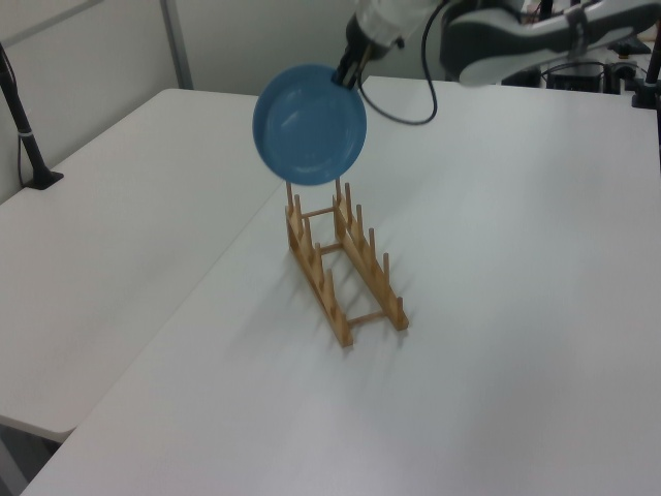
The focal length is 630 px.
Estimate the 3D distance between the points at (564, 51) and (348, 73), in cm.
31.3
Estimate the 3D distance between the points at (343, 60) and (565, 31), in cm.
34.6
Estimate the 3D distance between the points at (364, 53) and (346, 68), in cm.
9.9
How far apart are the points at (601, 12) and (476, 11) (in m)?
0.143
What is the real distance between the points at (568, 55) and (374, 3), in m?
0.255
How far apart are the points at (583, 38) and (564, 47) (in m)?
0.022
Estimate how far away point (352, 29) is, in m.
0.897
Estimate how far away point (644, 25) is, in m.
0.756
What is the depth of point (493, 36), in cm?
75.4
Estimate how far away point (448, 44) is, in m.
0.784
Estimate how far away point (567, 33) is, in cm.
74.8
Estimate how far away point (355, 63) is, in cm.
94.0
